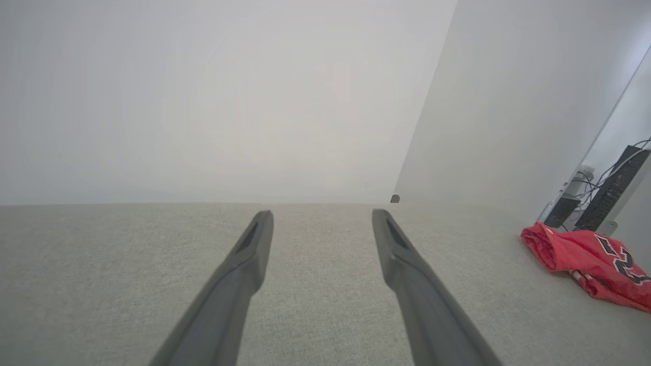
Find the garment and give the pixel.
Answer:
(585, 259)

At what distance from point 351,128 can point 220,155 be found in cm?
30.1

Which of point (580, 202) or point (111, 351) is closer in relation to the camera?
point (111, 351)

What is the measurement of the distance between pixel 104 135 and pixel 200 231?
1.017ft

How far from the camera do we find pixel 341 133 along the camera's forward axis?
59.6 centimetres

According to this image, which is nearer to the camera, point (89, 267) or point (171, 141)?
point (89, 267)

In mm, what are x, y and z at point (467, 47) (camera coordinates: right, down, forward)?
(368, -333, 631)

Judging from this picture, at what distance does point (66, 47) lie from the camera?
1.181 ft

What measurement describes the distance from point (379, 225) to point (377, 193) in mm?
655

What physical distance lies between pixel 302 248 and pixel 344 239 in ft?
0.197

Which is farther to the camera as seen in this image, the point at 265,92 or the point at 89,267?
the point at 265,92

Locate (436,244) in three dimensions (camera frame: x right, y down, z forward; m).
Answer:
(0.163, 0.100, 0.364)

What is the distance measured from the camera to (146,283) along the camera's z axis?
0.221 metres

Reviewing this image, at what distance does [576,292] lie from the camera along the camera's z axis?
32.4 cm

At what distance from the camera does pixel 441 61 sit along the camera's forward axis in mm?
627

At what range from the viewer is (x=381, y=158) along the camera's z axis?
2.207ft

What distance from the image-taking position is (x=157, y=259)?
0.249m

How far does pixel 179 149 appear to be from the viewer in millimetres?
488
